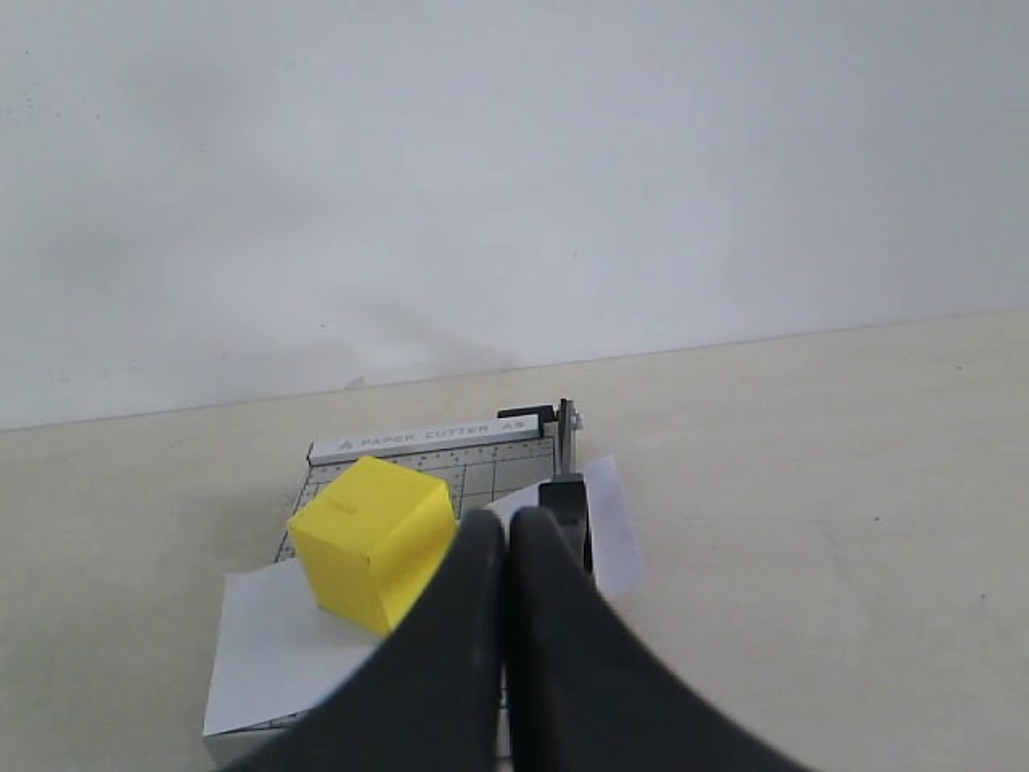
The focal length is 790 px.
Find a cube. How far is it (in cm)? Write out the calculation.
Pixel: (373, 537)
Edge pixels: (322, 607), (413, 470)
Apparent span = sqrt((413 - 322)^2 + (607 - 470)^2) = 164 px
Physical span ≈ 8.9 cm
Depth = focal length * physical span / apparent span = 790 * 8.9 / 164 = 42.9 cm
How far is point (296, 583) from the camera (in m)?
0.46
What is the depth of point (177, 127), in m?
0.60
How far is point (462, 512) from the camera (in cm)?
49.1
